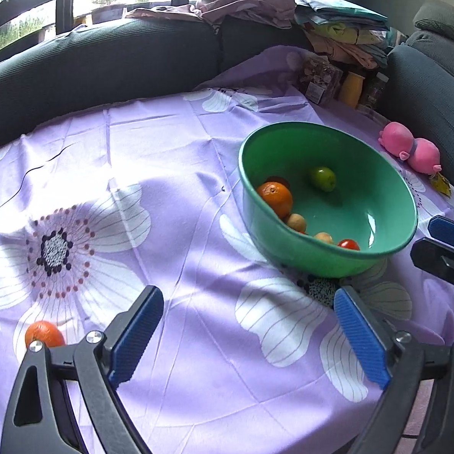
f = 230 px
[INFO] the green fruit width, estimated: 4cm
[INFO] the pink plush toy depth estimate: 45cm
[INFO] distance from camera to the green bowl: 29cm
